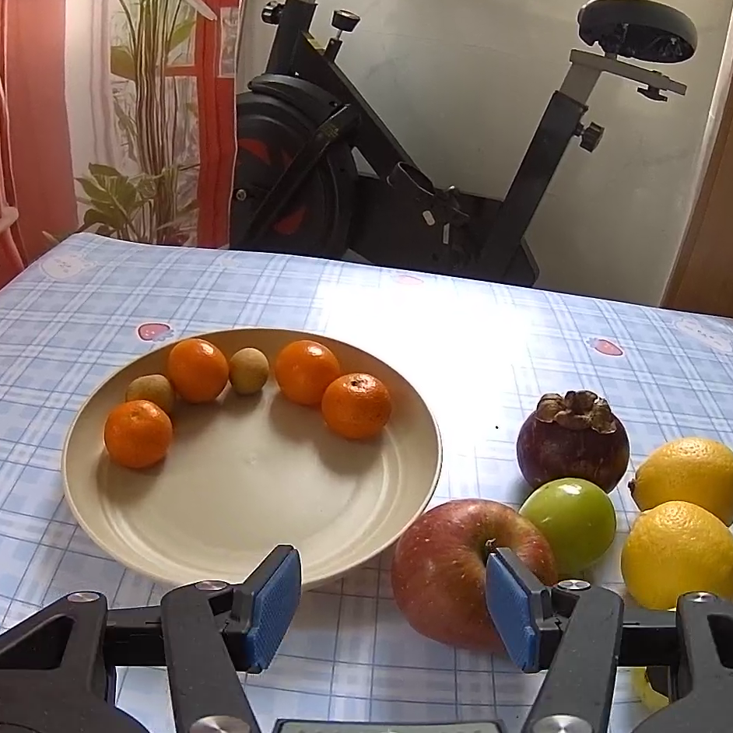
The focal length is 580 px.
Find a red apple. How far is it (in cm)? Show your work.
Pixel: (443, 548)
Endpoints: (420, 632), (516, 512)
Span in the image = √((516 − 420)² + (632 − 512)²) = 154 px
True span ≈ 6.0 cm
Depth = focal length × true span ÷ span in the image = 580 × 6.0 ÷ 154 = 22.6 cm
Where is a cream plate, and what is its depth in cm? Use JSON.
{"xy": [253, 475], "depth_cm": 29.8}
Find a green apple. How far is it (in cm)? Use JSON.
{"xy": [568, 510], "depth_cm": 25.3}
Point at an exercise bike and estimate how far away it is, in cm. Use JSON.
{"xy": [300, 191], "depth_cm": 116.0}
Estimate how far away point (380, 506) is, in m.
0.287
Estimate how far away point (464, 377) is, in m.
0.394
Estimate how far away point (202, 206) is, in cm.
107.1
